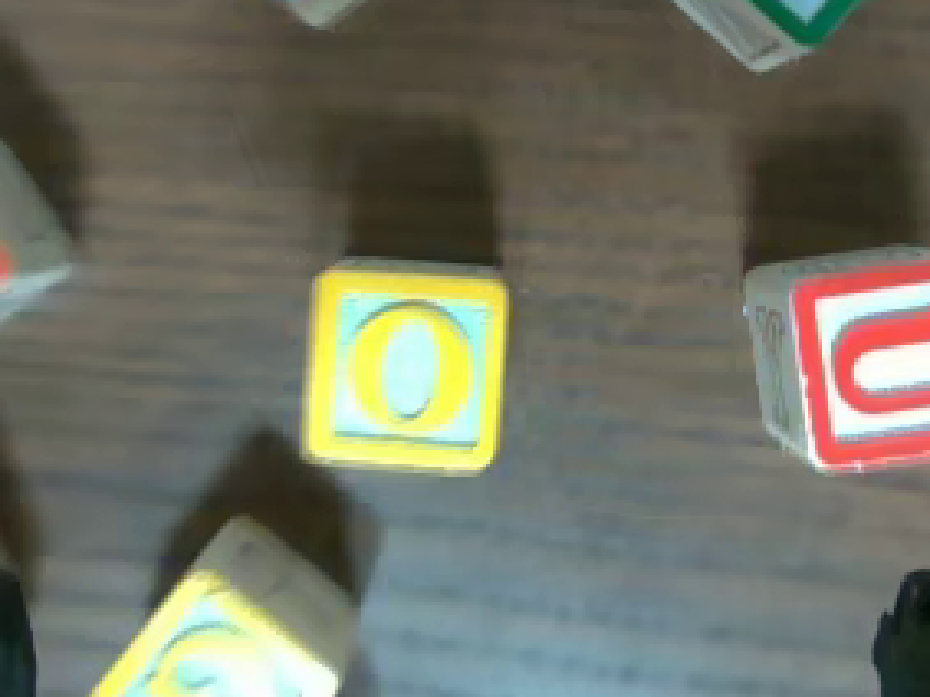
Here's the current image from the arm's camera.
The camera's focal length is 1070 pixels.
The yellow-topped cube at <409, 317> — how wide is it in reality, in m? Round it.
Looks like 0.03 m.
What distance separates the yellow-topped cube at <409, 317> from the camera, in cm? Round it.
16 cm from the camera.
